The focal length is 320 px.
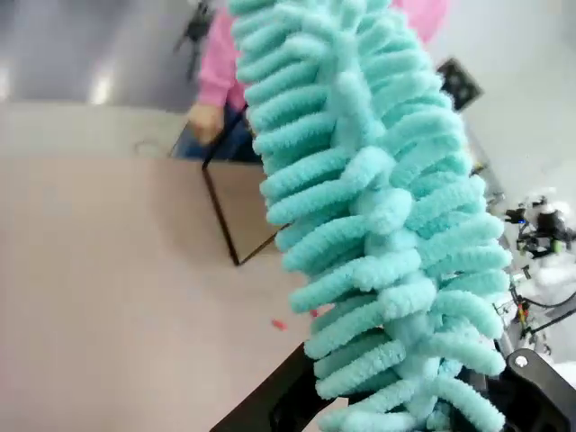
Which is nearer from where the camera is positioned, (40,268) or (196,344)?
(40,268)

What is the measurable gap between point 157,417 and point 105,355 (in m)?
0.108

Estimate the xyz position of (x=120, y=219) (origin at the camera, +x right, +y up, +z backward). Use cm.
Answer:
(-29.2, 2.3, -49.1)

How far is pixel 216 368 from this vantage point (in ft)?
1.640

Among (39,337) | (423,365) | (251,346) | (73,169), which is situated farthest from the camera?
(251,346)

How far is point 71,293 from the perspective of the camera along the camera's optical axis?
0.355m

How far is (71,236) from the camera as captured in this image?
1.288 feet

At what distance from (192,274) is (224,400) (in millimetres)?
236

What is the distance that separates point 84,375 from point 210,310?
279 millimetres

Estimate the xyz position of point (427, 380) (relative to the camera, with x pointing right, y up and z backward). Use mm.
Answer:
(37, -41, -80)

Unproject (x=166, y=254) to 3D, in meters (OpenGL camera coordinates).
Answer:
(-0.231, -0.038, -0.552)

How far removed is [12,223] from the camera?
1.030ft

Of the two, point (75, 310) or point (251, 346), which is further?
point (251, 346)

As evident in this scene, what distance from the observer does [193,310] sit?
0.535m

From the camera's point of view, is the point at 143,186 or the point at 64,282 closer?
the point at 64,282

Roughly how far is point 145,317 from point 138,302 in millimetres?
25

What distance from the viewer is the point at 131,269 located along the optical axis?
1.533 ft

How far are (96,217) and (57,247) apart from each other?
9.4 cm

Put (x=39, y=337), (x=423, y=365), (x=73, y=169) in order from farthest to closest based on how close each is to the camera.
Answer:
(x=73, y=169) > (x=39, y=337) > (x=423, y=365)

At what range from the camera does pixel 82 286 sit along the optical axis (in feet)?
1.233

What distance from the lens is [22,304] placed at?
11.26 inches

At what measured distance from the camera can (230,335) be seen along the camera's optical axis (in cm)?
57.5

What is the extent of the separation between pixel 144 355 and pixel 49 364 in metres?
0.146
